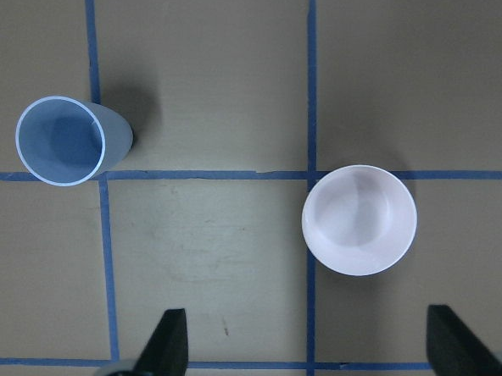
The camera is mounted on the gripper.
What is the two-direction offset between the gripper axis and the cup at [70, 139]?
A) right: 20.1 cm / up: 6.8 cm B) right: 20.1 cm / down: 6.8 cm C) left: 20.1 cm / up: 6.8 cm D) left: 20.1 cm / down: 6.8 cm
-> C
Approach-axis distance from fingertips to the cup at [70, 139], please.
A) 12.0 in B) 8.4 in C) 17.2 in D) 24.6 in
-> B
